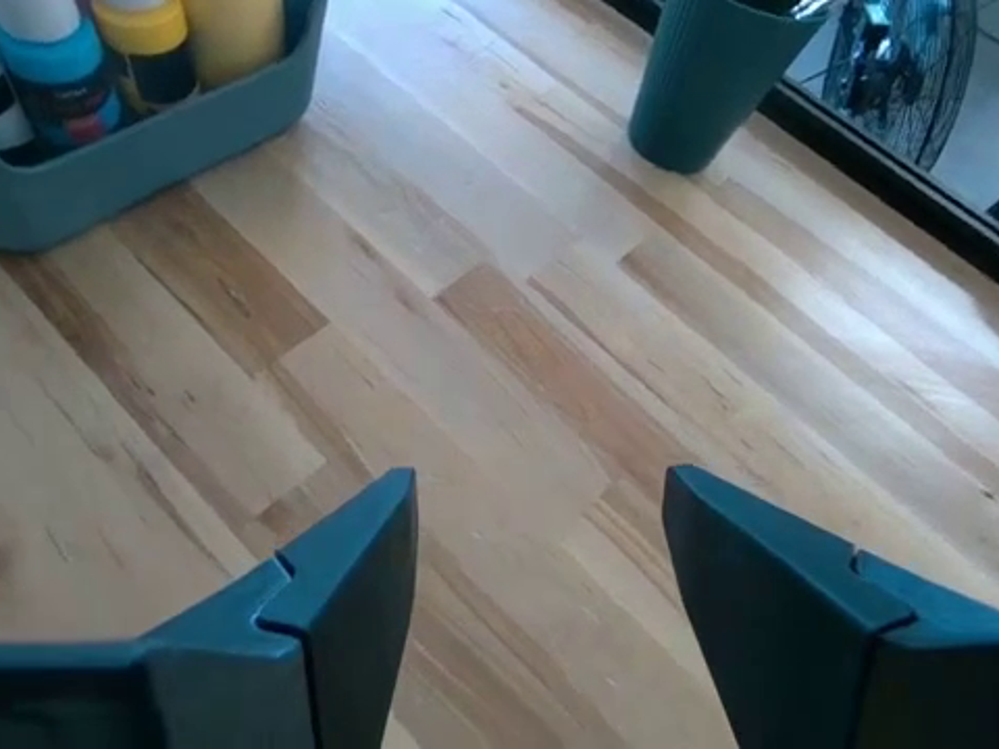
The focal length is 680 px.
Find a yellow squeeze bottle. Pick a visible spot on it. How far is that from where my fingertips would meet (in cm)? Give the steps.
Where the fingertips would meet: at (554, 490), depth ≈ 10.9 cm
Yellow squeeze bottle: at (223, 40), depth ≈ 29.4 cm
Forward = object depth - fingertip depth = 29.4 - 10.9 = 18.5 cm
Right of the fingertips ≈ -12.7 cm
Down from the fingertips ≈ -16.6 cm
Straight-line distance = sqrt(forward^2 + right^2 + down^2) = sqrt(18.5^2 + (-12.7)^2 + (-16.6)^2) = 27.9 cm
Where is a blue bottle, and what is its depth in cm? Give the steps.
Pixel: (44, 34)
Opposite edges: (15, 83), (100, 44)
Apparent size = sqrt((100 - 15)^2 + (83 - 44)^2) = 94 px
Actual size ≈ 3.5 cm
Depth = focal length * actual size / apparent size = 680 * 3.5 / 94 = 25.3 cm
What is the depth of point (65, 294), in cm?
28.4
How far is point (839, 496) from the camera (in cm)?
30.7
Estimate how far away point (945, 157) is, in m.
1.939
